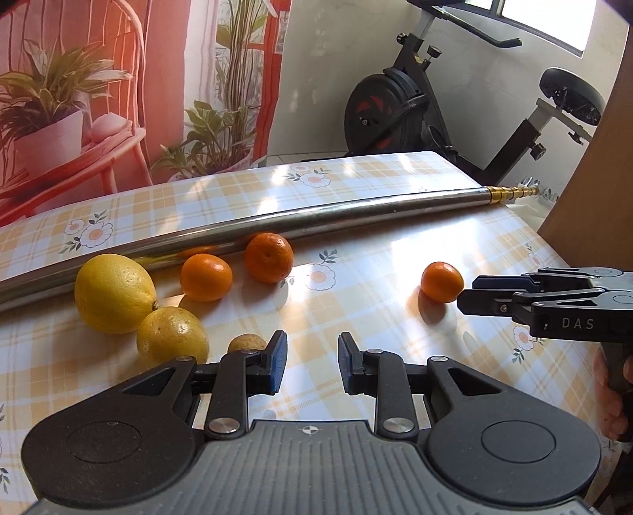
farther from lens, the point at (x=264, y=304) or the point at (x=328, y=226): The point at (x=328, y=226).
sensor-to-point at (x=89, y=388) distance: 15cm.
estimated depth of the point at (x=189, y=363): 9cm.
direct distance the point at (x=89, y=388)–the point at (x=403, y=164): 50cm.
